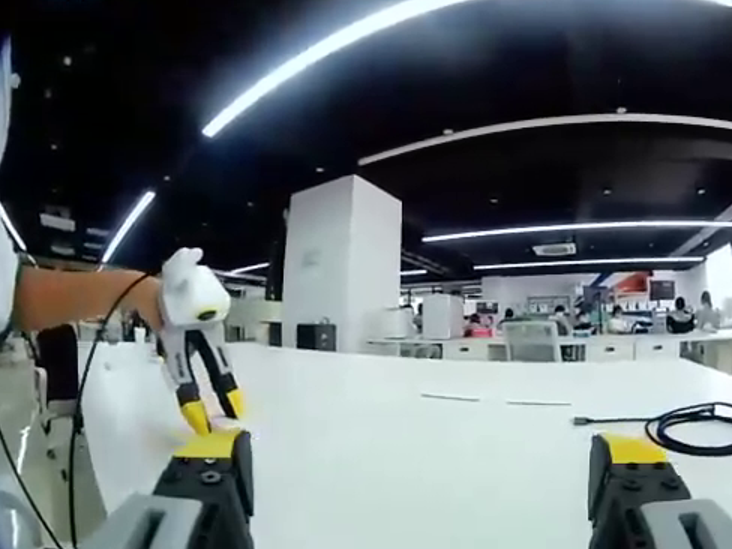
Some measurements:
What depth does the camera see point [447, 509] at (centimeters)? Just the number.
18.8
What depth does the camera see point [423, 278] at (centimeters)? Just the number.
556.2
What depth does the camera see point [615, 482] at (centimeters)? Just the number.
5.4
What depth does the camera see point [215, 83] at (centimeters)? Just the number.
216.2
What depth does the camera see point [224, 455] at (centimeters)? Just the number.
8.5
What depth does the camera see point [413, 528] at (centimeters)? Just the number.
16.7
